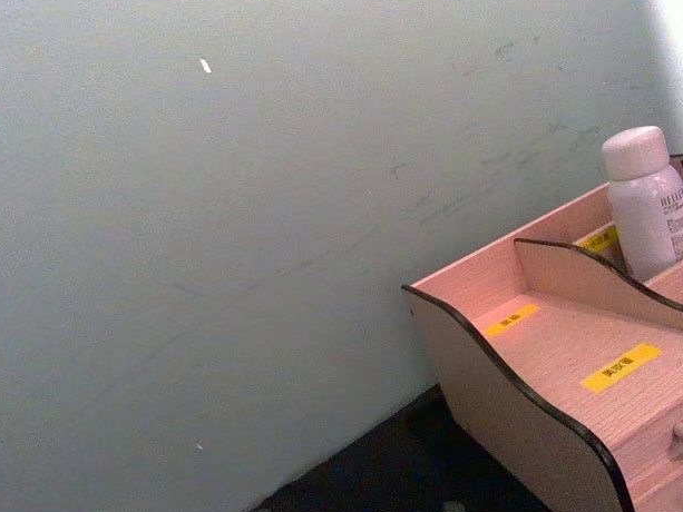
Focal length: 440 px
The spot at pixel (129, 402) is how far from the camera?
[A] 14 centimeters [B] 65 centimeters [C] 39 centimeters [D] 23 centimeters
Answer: C
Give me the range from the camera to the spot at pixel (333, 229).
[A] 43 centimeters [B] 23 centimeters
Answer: A
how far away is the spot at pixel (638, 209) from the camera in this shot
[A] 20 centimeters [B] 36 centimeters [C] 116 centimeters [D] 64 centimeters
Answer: B
